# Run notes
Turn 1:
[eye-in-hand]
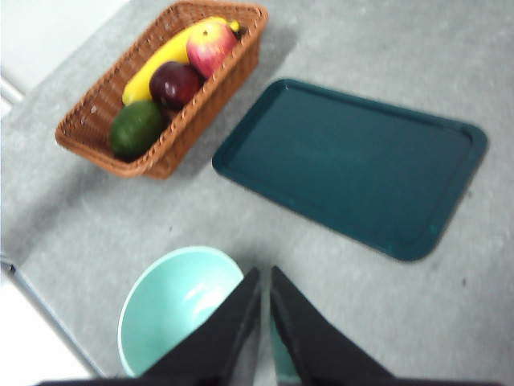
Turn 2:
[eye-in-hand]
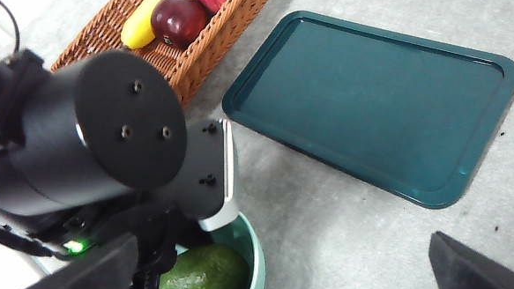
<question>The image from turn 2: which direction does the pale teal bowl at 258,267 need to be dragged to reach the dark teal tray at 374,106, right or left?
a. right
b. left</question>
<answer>a. right</answer>
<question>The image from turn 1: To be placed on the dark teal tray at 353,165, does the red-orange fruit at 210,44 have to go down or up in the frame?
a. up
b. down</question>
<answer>b. down</answer>
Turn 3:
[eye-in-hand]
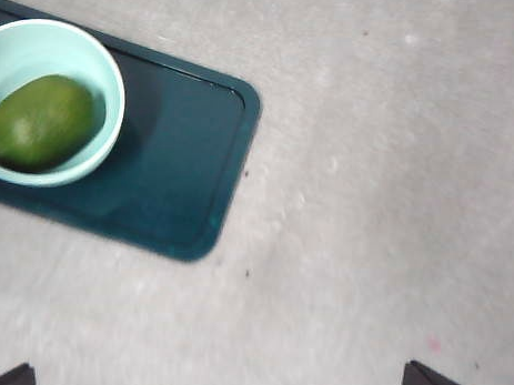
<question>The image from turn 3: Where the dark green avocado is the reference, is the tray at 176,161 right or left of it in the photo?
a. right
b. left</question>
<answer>a. right</answer>
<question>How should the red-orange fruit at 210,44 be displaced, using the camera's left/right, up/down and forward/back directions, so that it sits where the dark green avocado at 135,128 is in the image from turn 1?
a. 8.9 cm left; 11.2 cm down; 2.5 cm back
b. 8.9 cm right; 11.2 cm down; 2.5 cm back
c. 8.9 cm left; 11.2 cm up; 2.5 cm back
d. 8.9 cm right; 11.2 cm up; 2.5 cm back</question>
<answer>a. 8.9 cm left; 11.2 cm down; 2.5 cm back</answer>
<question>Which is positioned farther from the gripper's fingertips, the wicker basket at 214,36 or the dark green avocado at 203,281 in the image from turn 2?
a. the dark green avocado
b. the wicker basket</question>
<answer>b. the wicker basket</answer>
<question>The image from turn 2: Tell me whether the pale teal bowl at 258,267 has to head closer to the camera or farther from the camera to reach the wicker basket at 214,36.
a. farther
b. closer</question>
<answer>a. farther</answer>
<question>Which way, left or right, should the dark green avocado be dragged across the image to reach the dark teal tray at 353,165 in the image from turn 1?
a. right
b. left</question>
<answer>a. right</answer>
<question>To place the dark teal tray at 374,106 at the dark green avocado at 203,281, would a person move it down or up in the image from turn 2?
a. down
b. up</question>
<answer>a. down</answer>
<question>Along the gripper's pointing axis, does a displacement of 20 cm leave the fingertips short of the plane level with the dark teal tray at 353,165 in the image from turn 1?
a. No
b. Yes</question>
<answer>b. Yes</answer>
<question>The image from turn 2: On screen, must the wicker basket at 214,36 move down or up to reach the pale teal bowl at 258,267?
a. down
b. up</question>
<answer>a. down</answer>
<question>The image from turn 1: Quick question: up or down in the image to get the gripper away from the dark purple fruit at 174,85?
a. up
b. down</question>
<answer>b. down</answer>
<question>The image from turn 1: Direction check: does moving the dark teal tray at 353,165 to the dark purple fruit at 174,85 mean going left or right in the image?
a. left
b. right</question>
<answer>a. left</answer>
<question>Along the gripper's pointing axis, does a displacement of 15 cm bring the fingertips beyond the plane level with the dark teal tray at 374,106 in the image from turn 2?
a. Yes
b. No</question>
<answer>b. No</answer>
